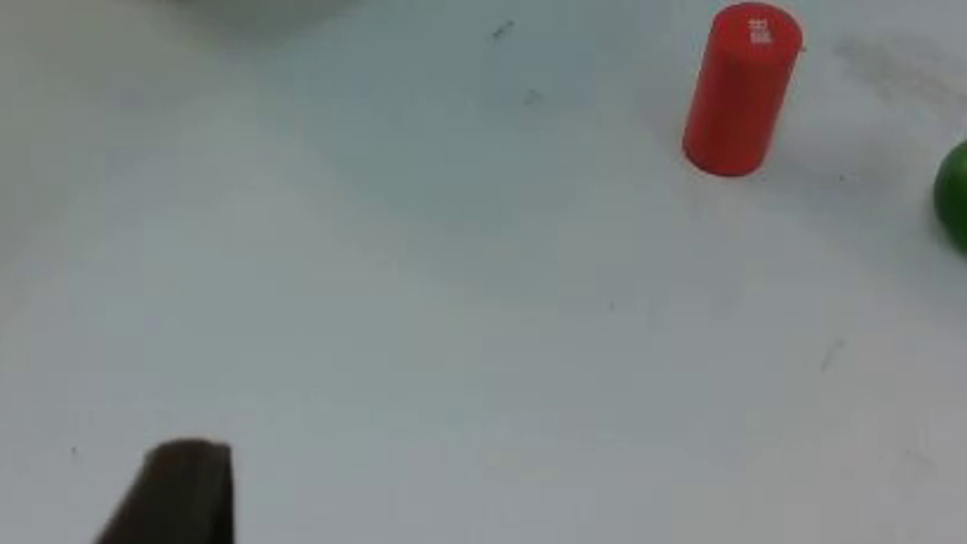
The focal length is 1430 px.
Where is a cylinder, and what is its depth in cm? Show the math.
Pixel: (742, 88)
Opposite edges: (718, 176), (765, 3)
Size in pixels = √((765 - 718)² + (176 - 3)²) = 179 px
Actual size ≈ 6.6 cm
Distance = focal length · actual size / size in pixels = 1430 · 6.6 / 179 = 52.7 cm
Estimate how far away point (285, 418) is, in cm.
45.1
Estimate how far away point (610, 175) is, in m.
0.516
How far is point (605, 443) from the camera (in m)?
0.444
